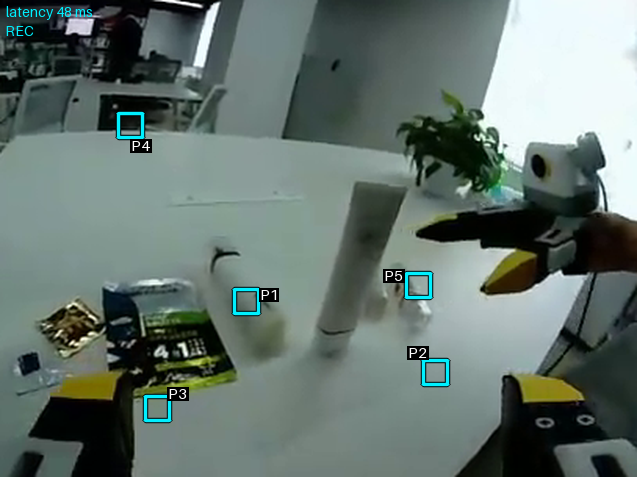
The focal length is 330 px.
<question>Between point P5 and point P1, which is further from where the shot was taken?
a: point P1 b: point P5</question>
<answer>b</answer>
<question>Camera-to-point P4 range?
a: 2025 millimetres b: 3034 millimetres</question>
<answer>b</answer>
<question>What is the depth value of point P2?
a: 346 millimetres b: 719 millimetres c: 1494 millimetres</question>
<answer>a</answer>
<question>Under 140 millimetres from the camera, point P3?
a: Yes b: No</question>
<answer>b</answer>
